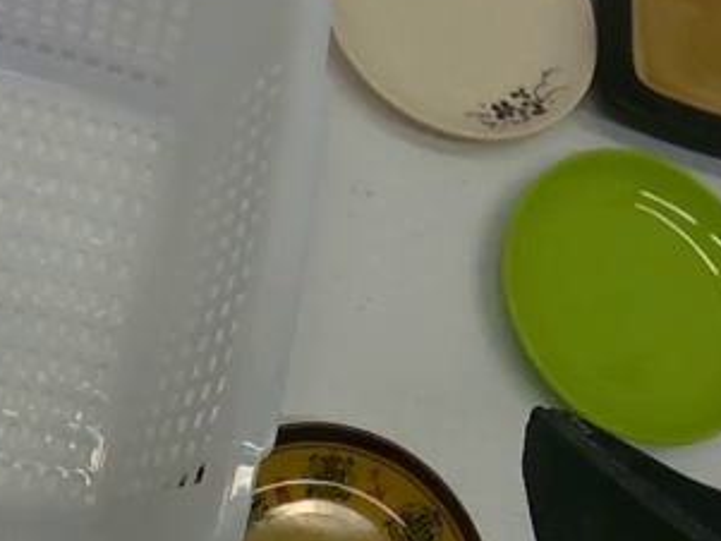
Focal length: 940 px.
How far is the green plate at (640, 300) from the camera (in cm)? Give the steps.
True span: about 14.9 cm
Opposite edges: (559, 163), (720, 432)
Span in the image = sqrt((720 - 559)^2 + (432 - 163)^2) = 313 px
Distance = focal length * true span / span in the image = 940 * 14.9 / 313 = 44.7 cm
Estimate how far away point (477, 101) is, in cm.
47.1
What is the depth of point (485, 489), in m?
0.414
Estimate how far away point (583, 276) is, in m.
0.453
